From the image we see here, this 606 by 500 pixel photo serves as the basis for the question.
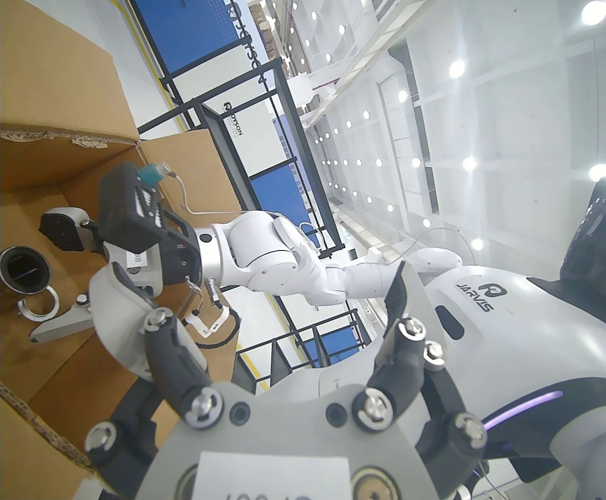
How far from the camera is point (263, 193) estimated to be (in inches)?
120.55

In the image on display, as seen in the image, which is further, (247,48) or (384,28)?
(384,28)

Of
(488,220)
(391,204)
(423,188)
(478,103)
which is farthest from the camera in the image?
(391,204)

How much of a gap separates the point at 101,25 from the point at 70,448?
9.431 ft

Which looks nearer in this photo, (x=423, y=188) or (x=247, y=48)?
(x=247, y=48)

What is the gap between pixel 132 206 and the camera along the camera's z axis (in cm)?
15.0

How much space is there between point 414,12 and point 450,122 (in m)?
1.930

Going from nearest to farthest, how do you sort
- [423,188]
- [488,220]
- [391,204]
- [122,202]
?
[122,202] < [488,220] < [423,188] < [391,204]

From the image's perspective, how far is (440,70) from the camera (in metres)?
3.797

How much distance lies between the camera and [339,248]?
3.593 feet

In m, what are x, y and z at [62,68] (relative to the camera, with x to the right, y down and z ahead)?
(-0.229, -0.187, 0.200)

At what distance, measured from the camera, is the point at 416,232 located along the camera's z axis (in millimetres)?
5580

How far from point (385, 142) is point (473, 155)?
1.851 metres

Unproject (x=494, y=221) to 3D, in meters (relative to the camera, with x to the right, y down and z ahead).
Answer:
(3.869, -0.611, 4.113)

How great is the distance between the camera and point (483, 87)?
11.173 feet

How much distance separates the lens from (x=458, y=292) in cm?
35.2

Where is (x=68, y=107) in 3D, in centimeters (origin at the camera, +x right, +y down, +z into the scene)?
(-22.1, -14.6, 20.6)

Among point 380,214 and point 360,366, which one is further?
point 380,214

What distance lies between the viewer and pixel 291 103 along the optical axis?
0.862 metres

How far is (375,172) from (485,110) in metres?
2.615

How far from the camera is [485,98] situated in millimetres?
3458

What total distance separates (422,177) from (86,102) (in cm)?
580.6

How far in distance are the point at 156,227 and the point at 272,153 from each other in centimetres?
302.4
